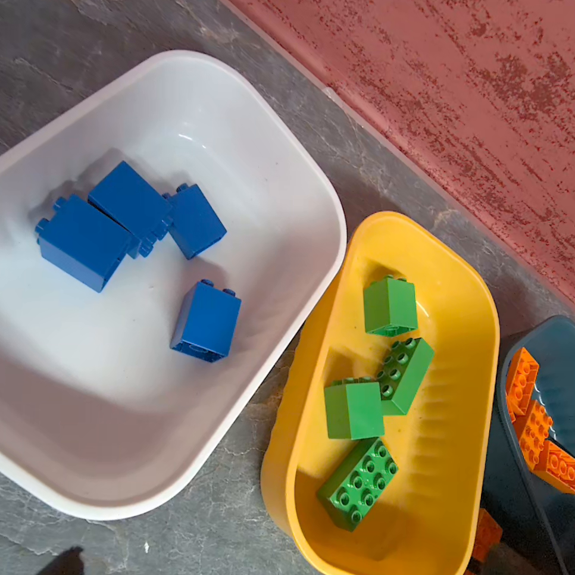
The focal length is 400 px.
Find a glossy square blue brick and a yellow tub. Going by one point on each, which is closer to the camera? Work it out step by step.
Glossy square blue brick: at (211, 309), depth ≈ 26.0 cm
Yellow tub: at (405, 555), depth ≈ 31.2 cm
Depths: 26.0 < 31.2
Answer: glossy square blue brick
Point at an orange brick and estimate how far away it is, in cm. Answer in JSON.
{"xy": [559, 468], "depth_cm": 42.8}
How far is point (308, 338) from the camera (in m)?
0.292
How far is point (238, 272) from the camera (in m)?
0.308
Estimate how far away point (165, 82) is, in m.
0.250
